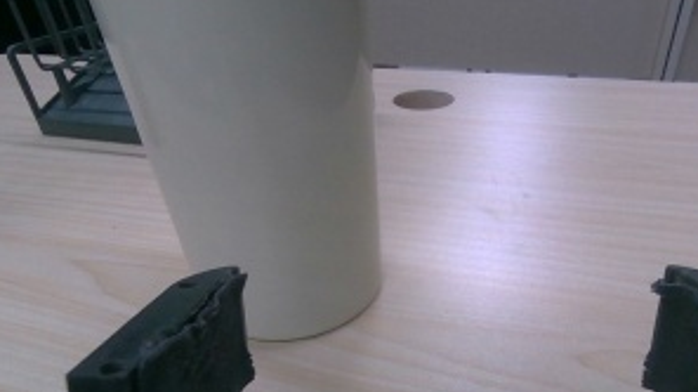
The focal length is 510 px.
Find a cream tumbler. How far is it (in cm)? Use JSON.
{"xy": [236, 48], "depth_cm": 13.1}
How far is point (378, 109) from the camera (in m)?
0.41
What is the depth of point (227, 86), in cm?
13.6
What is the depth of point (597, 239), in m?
0.24
